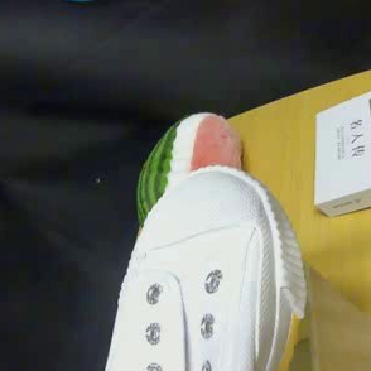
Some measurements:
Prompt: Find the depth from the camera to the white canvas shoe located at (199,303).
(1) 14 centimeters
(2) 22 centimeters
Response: (1) 14 centimeters

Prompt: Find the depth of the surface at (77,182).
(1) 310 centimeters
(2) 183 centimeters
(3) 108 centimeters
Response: (3) 108 centimeters

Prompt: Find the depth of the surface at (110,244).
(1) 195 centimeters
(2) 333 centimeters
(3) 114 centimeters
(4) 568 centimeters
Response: (3) 114 centimeters

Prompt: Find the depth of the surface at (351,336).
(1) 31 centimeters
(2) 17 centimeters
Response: (1) 31 centimeters

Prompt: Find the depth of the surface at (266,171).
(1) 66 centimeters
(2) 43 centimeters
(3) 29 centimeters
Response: (1) 66 centimeters

